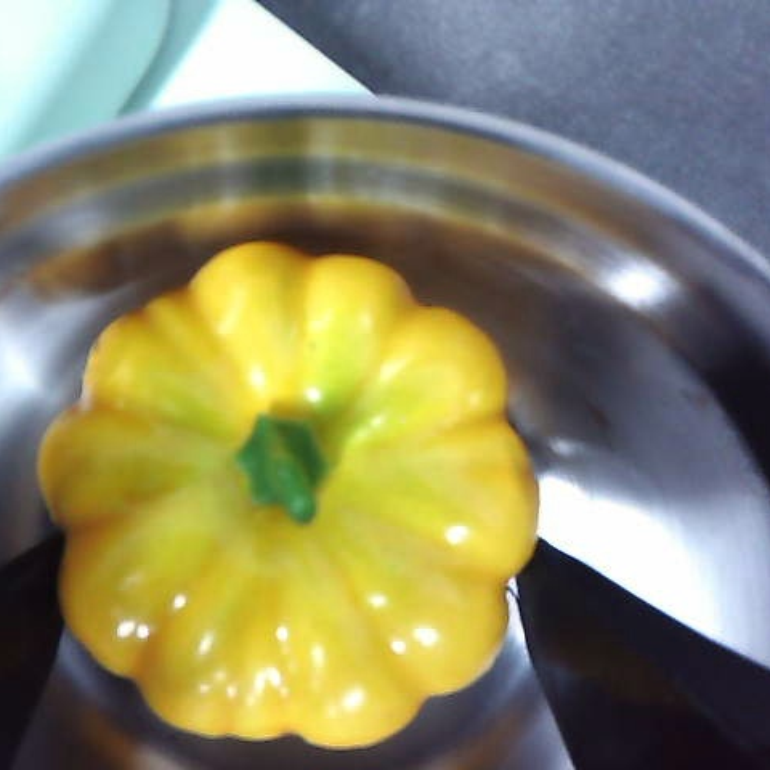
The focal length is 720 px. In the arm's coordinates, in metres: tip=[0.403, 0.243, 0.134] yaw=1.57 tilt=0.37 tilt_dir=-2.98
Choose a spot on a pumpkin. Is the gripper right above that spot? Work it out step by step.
Pumpkin: at (286, 499)
Going straight down, the gripper lands at: (296, 556)
Offset right in the picture ≈ -0.001 m
Offset up in the picture ≈ 0.015 m
Picture right, in the arm's axes = (cos(yaw), sin(yaw)) = (cos(1.57), sin(1.57)) = (0.001, 1.000)
Picture up, in the arm's axes = (-sin(yaw), cos(yaw)) = (-1.000, 0.001)
Move = offset right · picture right + offset up · picture up = -0.001 · (0.001, 1.000) + 0.015 · (-1.000, 0.001) = (-0.015, -0.001) m
New position = tip + move = (0.403, 0.243) + (-0.015, -0.001) = (0.388, 0.242) m
Distance to move = √((-0.015)² + (-0.001)²) = 0.015 m
Lined up (within 0.02 m)? 0.015 < 0.02, so yes
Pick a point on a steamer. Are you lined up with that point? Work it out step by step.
Steamer: at (663, 483)
Going straight down, the gripper lands at: (296, 556)
Offset right in the picture ≈ 0.073 m
Offset up in the picture ≈ 0.011 m
Picture right, in the arm's axes = (cos(yaw), sin(yaw)) = (cos(1.57), sin(1.57)) = (0.001, 1.000)
Picture up, in the arm's axes = (-sin(yaw), cos(yaw)) = (-1.000, 0.001)
Move = offset right · picture right + offset up · picture up = 0.073 · (0.001, 1.000) + 0.011 · (-1.000, 0.001) = (-0.011, 0.073) m
New position = tip + move = (0.403, 0.243) + (-0.011, 0.073) = (0.392, 0.316) m
Distance to move = √((-0.011)² + 0.073²) = 0.074 m
Lined up (within 0.02 m)? 0.074 ≥ 0.02, so no
